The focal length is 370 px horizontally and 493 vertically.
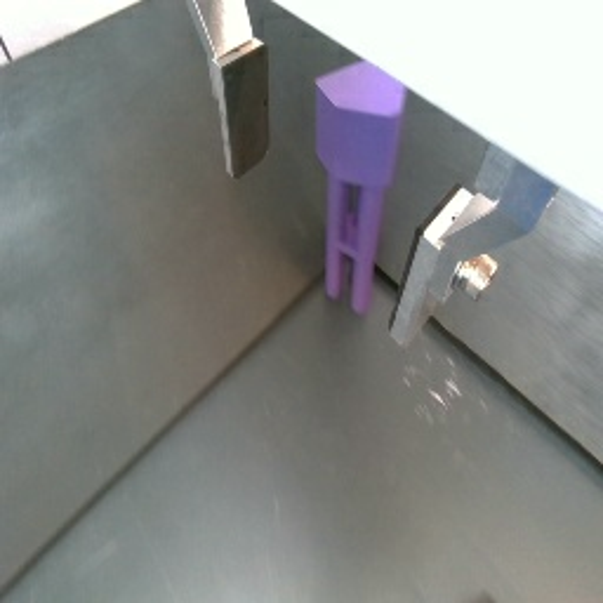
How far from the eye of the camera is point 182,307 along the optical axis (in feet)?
0.932

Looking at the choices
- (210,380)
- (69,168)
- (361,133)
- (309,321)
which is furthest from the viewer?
(309,321)

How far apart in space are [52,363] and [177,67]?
0.602ft

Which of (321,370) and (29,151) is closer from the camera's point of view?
(29,151)

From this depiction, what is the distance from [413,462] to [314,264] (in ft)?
0.497

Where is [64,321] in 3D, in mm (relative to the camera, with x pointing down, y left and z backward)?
(9, 155, -247)

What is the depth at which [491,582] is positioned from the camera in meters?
0.231

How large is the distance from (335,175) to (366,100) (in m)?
0.041

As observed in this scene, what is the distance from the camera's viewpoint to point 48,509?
24.6 centimetres

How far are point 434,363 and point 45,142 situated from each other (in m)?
0.309

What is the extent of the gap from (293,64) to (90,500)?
1.007 feet

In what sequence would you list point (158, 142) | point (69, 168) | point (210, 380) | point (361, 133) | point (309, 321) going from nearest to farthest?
point (361, 133), point (69, 168), point (158, 142), point (210, 380), point (309, 321)

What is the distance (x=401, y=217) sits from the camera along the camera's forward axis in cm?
33.1

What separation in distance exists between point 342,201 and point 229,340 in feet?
0.403

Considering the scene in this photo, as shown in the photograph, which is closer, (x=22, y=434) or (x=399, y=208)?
(x=22, y=434)

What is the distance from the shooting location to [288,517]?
0.836ft

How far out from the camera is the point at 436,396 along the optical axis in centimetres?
29.1

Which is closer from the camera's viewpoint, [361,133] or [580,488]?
[361,133]

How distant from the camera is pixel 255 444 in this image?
0.280 meters

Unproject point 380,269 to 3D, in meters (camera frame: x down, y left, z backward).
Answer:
(-0.025, -0.082, -0.354)

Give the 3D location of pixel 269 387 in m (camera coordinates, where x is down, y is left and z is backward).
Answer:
(0.051, 0.020, -0.301)

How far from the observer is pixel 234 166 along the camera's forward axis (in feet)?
0.507

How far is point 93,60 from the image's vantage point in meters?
0.250
